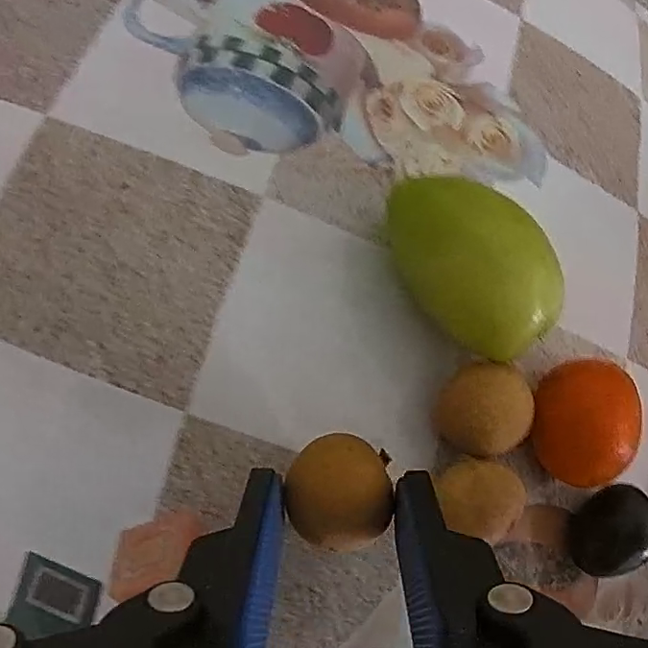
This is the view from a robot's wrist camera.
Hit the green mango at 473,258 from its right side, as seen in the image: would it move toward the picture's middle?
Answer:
yes
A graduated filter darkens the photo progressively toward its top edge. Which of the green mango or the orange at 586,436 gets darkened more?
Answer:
the green mango
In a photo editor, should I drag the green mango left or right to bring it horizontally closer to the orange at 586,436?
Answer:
right
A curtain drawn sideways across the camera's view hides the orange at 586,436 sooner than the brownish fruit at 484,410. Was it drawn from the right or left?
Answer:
right
